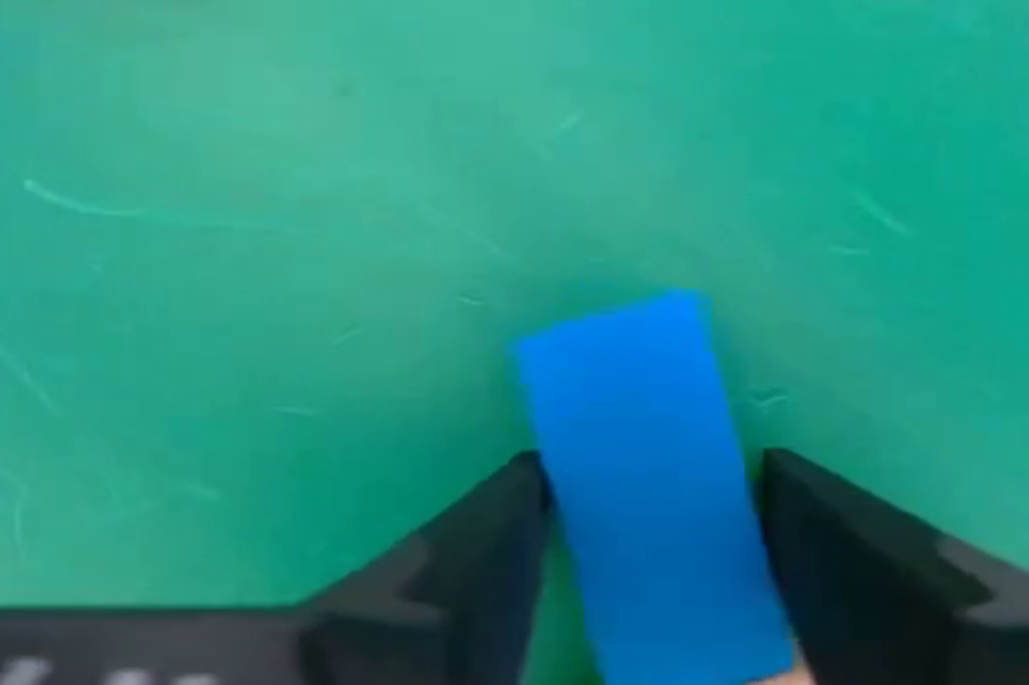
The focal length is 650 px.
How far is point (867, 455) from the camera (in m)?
0.12
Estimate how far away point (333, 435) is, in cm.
11.7
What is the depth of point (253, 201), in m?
0.12
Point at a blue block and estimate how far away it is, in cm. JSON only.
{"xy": [685, 613], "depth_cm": 9.7}
